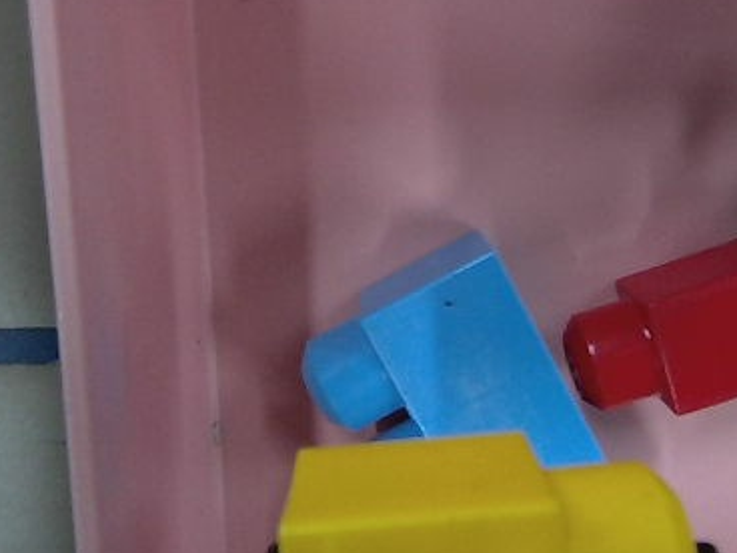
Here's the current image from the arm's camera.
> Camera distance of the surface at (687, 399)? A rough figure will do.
around 9 in
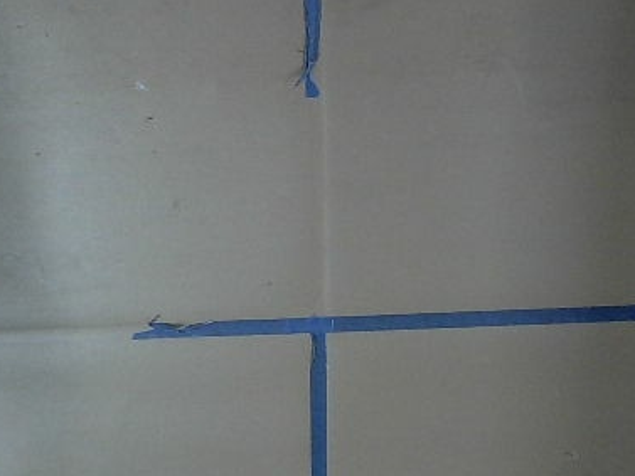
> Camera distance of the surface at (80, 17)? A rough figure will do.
around 16 in
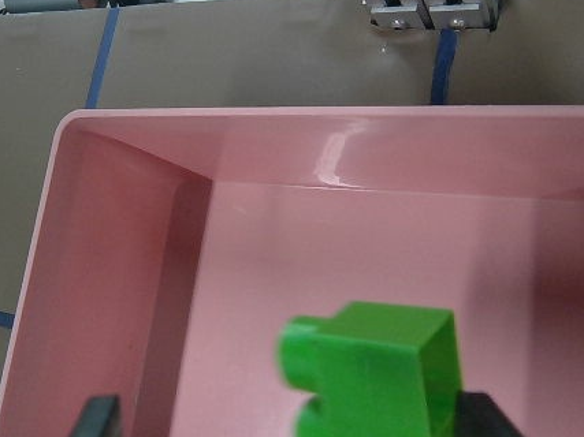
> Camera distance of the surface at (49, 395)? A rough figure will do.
around 13 in
